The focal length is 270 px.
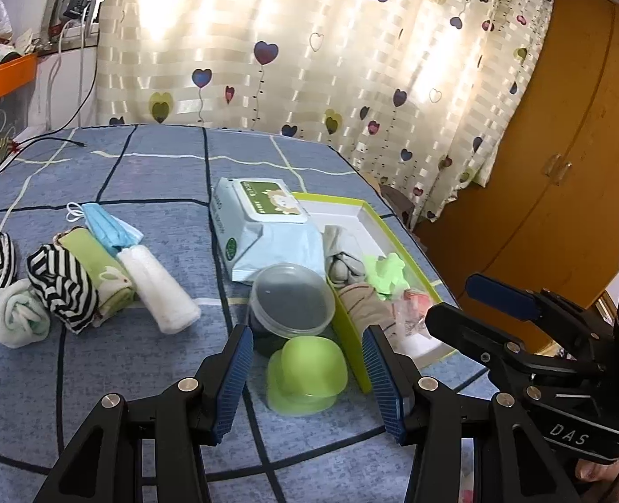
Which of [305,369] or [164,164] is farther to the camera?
[164,164]

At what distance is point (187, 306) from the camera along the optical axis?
21.8 cm

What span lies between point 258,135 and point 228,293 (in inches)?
18.32

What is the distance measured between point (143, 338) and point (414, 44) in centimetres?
96.6

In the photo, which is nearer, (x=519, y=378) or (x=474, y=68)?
(x=519, y=378)

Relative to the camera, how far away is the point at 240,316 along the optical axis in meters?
0.25

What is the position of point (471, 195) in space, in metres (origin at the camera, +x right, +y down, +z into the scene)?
(0.659, -0.235, 0.958)

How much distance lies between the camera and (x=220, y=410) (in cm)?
6.9

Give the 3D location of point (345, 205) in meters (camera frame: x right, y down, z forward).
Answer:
(0.059, -0.075, 0.442)

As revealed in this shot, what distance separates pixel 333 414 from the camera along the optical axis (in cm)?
20.6

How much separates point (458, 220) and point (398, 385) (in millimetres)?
1125

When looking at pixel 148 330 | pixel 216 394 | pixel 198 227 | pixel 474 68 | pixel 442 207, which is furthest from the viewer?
pixel 442 207

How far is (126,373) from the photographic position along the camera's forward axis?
0.17 m

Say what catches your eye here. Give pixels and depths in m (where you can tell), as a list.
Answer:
- white-green roll (18,315)
- black-white striped roll (63,288)
- blue mask (107,228): 0.227 m
- green towel (98,271): 0.188 m
- green cup (307,375): 0.170 m
- clear lidded jar (291,299)

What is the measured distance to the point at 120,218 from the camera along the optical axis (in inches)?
10.88

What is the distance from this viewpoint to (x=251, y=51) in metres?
0.53

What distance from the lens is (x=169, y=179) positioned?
367 mm

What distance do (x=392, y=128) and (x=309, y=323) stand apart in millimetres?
863
